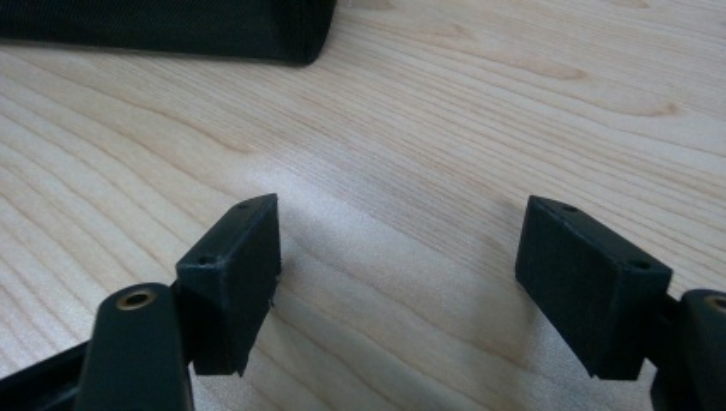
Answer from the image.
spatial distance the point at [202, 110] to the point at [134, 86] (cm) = 3.2
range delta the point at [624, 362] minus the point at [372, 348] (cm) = -3.1
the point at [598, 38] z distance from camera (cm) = 15.2
